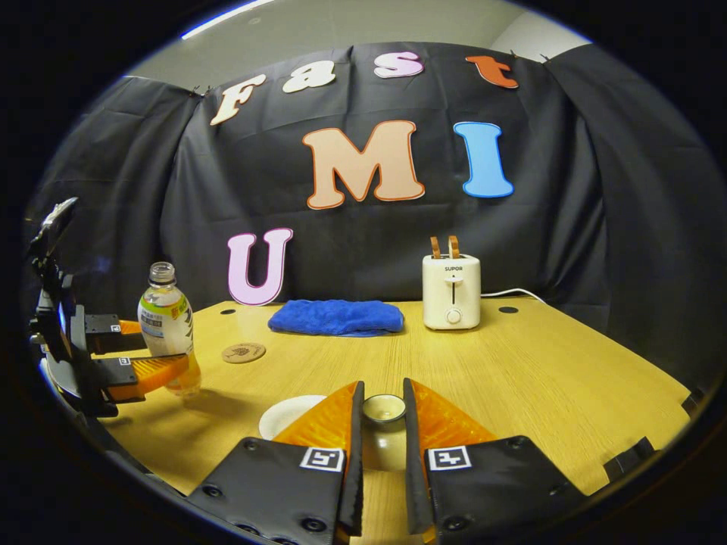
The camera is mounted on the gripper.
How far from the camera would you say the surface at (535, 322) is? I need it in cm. 47.8 cm.
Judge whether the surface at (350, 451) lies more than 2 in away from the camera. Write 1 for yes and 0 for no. 1
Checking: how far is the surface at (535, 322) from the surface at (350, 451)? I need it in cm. 59.3 cm.
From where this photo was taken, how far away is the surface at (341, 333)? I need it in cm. 53.5 cm.
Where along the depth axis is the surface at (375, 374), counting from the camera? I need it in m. 0.357 m.
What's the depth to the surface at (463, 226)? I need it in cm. 71.2 cm.
